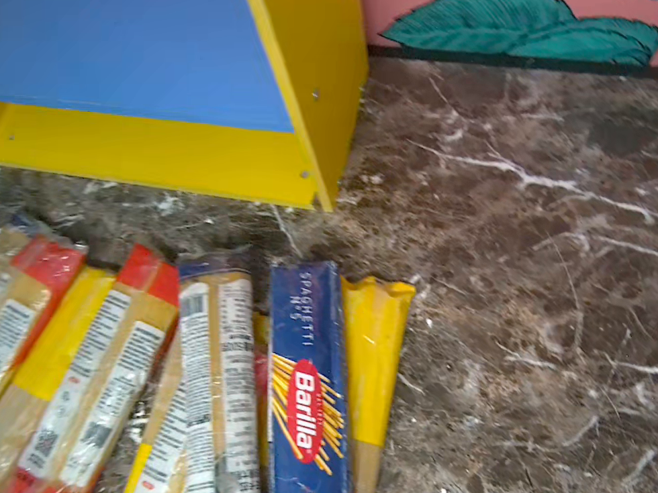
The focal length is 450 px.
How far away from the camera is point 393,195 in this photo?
1.768 feet

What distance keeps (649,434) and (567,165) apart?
0.914ft

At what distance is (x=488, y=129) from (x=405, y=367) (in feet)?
0.940

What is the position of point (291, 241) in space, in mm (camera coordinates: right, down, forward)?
(-43, -2, 539)

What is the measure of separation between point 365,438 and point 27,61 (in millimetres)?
501

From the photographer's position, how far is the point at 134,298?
1.640 feet

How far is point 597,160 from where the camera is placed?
0.510 m

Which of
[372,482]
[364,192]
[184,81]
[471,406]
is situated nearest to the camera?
[372,482]

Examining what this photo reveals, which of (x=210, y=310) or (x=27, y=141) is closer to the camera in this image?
(x=210, y=310)

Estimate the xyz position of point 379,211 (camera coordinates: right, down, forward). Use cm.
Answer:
(6.0, -3.5, 53.3)

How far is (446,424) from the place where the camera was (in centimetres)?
42.5

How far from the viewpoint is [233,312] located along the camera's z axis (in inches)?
17.17

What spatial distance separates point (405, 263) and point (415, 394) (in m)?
0.135

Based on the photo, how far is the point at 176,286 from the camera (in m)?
0.508

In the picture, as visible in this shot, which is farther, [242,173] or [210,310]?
[242,173]

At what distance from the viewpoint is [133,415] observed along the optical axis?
1.598ft

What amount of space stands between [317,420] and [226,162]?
33.6 centimetres

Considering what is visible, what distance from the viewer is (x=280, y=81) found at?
375mm

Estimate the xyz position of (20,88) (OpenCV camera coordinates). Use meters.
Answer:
(-0.313, -0.147, 0.500)

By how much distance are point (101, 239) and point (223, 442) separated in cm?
32.8

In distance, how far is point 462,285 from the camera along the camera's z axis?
0.480 metres

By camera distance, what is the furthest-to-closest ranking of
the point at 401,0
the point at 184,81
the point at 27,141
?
the point at 27,141 > the point at 401,0 > the point at 184,81

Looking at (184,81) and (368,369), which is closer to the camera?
(368,369)
